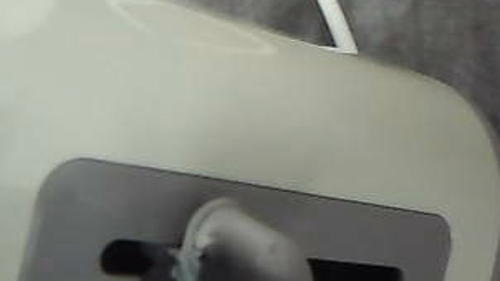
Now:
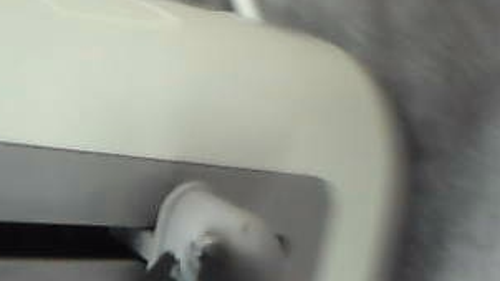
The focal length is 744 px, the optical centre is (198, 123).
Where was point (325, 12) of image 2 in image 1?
[427, 48]
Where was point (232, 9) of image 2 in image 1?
[334, 43]
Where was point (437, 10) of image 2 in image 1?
out of view
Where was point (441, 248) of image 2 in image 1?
out of view
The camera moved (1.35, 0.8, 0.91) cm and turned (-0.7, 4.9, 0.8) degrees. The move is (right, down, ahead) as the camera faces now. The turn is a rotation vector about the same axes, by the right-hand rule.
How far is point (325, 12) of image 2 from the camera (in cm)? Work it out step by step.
Same point in image 1: (427, 48)
Lens distortion: small
With the camera's turn undone = (427, 48) rotated by (0.7, -4.9, -0.8) degrees = (358, 38)
Disparity in x = 358 - 325 = 33 px
Pixels from centre = 358 - 198 = 160 px
Depth = (focal length · move right - pixels from centre · move ahead) / disparity = (744 · 1.35 - 160 · 0.91) / 33 = (1004.4 - 145.6) / 33 = 858.8 / 33 = 26.0 cm
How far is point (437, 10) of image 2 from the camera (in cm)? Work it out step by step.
Same point in image 1: out of view, so can't triangulate
Depth ≈ 22.3 cm
